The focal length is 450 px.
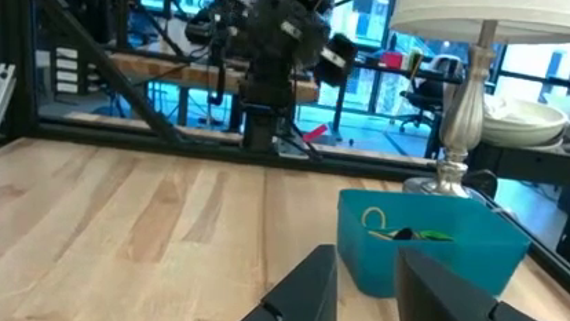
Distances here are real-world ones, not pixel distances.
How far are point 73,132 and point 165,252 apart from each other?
1.239ft

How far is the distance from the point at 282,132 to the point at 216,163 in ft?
0.441

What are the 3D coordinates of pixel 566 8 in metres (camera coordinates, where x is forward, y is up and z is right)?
(0.465, 0.164, 0.304)

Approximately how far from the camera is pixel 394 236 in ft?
1.576

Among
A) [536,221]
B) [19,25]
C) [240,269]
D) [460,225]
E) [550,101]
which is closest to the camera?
[240,269]

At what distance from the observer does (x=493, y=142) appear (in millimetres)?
1269

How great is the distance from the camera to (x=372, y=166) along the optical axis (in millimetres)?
796

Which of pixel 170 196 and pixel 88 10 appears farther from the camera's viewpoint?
pixel 88 10

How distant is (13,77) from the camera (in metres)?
0.700

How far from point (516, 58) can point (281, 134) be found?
4442 mm

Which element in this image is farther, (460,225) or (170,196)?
(170,196)

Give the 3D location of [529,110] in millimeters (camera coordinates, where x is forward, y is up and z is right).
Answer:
(1337, 156, 761)

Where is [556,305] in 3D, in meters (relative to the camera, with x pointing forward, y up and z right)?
(0.442, -0.154, 0.291)

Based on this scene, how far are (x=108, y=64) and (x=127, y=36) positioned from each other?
149.8 cm

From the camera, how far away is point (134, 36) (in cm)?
222.0

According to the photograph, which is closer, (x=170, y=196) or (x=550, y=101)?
(x=170, y=196)

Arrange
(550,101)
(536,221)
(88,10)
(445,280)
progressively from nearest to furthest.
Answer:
(445,280)
(550,101)
(88,10)
(536,221)

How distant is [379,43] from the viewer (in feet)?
15.970

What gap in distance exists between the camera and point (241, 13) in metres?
0.569

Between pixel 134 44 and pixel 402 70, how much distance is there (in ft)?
8.345

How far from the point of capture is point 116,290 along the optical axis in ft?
1.279

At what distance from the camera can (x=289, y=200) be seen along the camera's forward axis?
632 mm

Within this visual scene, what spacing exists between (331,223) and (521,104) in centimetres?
111.6
